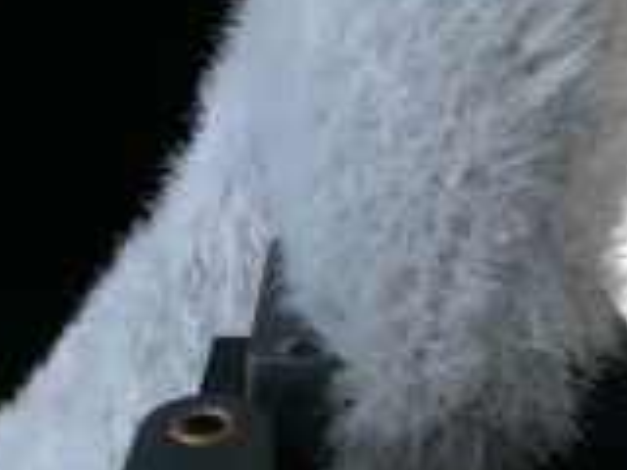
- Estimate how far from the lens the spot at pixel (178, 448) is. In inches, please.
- 2.8 inches or so.
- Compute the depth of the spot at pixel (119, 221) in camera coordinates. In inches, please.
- I'd estimate 38.3 inches.
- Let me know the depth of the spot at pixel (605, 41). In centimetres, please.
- Roughly 7.9 centimetres.
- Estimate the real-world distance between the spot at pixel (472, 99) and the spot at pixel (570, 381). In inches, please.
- ~1.1 inches
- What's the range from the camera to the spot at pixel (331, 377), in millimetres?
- That's 82 millimetres.
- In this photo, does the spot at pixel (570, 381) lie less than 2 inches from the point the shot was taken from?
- No.
